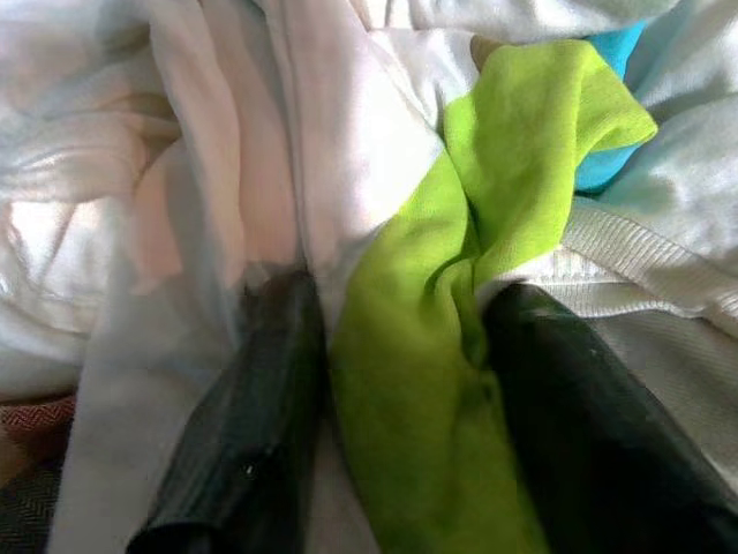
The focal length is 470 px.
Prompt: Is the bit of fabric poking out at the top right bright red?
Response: No, it's bright blue

Prompt: Which is closest to the camera between the spot at pixel (118, 103) and the lime-green garment at (461, 346)? Reply in plain English.
Response: The lime-green garment at (461, 346), it seems.

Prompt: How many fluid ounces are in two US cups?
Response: Two US cups hold 16 US fluid ounces.

Prompt: So how far away from us is the spot at pixel (475, 270) in this picture? Reply in plain English.
Response: That's 0.089 m.

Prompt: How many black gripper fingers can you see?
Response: Two

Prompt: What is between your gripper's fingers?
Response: Bright green fabric

